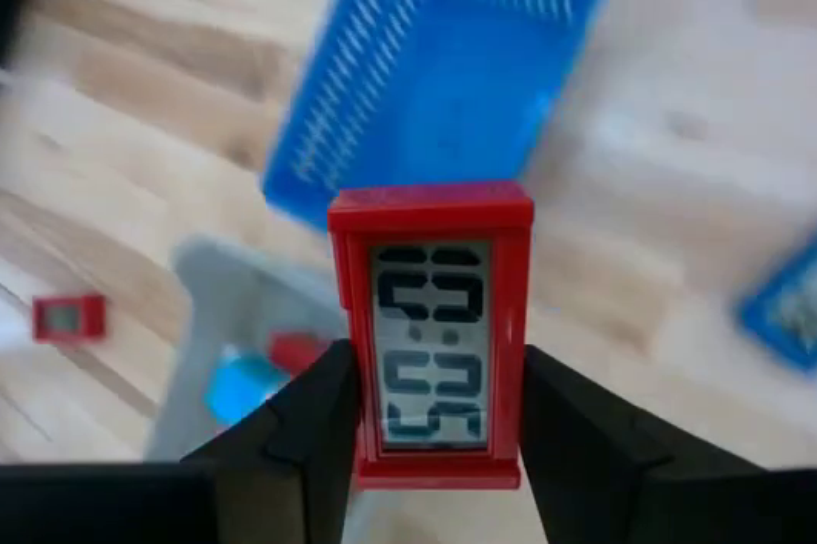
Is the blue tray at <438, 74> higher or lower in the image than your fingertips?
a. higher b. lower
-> a. higher
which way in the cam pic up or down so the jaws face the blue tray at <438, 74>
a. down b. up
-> b. up
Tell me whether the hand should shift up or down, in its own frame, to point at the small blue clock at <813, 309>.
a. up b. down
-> b. down
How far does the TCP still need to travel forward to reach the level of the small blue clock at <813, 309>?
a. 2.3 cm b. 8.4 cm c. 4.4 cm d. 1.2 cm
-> b. 8.4 cm
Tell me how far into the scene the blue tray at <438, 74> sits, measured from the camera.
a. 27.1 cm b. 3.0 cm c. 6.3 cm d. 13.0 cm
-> a. 27.1 cm
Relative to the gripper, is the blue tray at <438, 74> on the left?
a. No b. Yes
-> a. No
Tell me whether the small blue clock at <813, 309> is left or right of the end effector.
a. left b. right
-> b. right
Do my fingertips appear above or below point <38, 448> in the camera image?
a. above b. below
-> a. above
